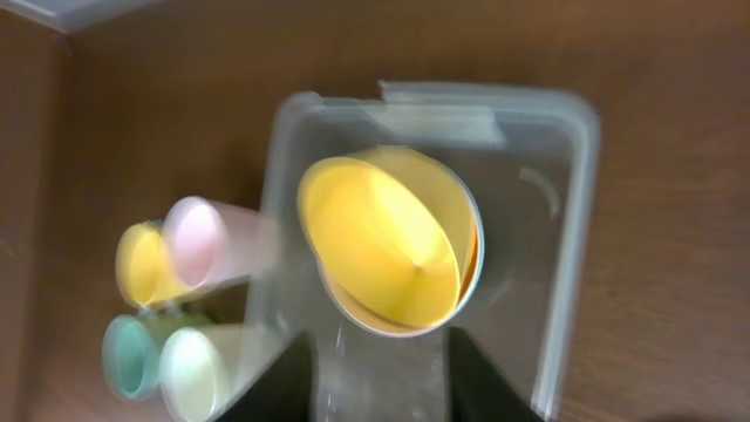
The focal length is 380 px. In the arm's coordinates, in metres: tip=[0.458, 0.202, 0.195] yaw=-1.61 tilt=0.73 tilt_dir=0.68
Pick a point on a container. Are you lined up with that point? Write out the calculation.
Container: at (532, 199)
Spot straight below the gripper: (517, 285)
Error right in the picture ≈ 0.012 m
Error up in the picture ≈ 0.060 m
Picture right, in the arm's axes = (cos(yaw), sin(yaw)) = (cos(-1.61), sin(-1.61)) = (-0.039, -0.999)
Picture up, in the arm's axes = (-sin(yaw), cos(yaw)) = (0.999, -0.039)
Move = error right × picture right + error up × picture up = 0.012 × (-0.039, -0.999) + 0.060 × (0.999, -0.039) = (0.059, -0.014) m
Goal = tip + move = (0.458, 0.202) + (0.059, -0.014) = (0.517, 0.188) m
Distance to move = √(0.059² + (-0.014)²) = 0.061 m
Lined up (within 0.02 m)? 0.061 ≥ 0.02, so no
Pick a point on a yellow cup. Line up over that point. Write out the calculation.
Yellow cup: at (149, 285)
Spot straight below the gripper: (517, 285)
Error right in the picture ≈ -0.340 m
Error up in the picture ≈ -0.013 m
Picture right, in the arm's axes = (cos(yaw), sin(yaw)) = (cos(-1.61), sin(-1.61)) = (-0.039, -0.999)
Picture up, in the arm's axes = (-sin(yaw), cos(yaw)) = (0.999, -0.039)
Move = error right × picture right + error up × picture up = -0.340 × (-0.039, -0.999) + (-0.013) × (0.999, -0.039) = (0.000, 0.340) m
Goal = tip + move = (0.458, 0.202) + (0.000, 0.340) = (0.458, 0.542) m
Distance to move = √(0.000² + 0.340²) = 0.340 m
Lined up before the move (within 0.02 m)? 0.340 ≥ 0.02, so no
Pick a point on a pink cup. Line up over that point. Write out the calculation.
Pink cup: at (223, 238)
Spot straight below the gripper: (517, 285)
Error right in the picture ≈ -0.212 m
Error up in the picture ≈ 0.033 m
Picture right, in the arm's axes = (cos(yaw), sin(yaw)) = (cos(-1.61), sin(-1.61)) = (-0.039, -0.999)
Picture up, in the arm's axes = (-sin(yaw), cos(yaw)) = (0.999, -0.039)
Move = error right × picture right + error up × picture up = -0.212 × (-0.039, -0.999) + 0.033 × (0.999, -0.039) = (0.041, 0.211) m
Goal = tip + move = (0.458, 0.202) + (0.041, 0.211) = (0.499, 0.413) m
Distance to move = √(0.041² + 0.211²) = 0.215 m
Lined up before the move (within 0.02 m)? 0.215 ≥ 0.02, so no
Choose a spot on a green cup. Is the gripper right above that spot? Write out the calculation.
Green cup: at (136, 335)
Spot straight below the gripper: (517, 285)
Error right in the picture ≈ -0.365 m
Error up in the picture ≈ -0.067 m
Picture right, in the arm's axes = (cos(yaw), sin(yaw)) = (cos(-1.61), sin(-1.61)) = (-0.039, -0.999)
Picture up, in the arm's axes = (-sin(yaw), cos(yaw)) = (0.999, -0.039)
Move = error right × picture right + error up × picture up = -0.365 × (-0.039, -0.999) + (-0.067) × (0.999, -0.039) = (-0.053, 0.367) m
Goal = tip + move = (0.458, 0.202) + (-0.053, 0.367) = (0.405, 0.569) m
Distance to move = √((-0.053)² + 0.367²) = 0.371 m
Lined up (within 0.02 m)? 0.371 ≥ 0.02, so no
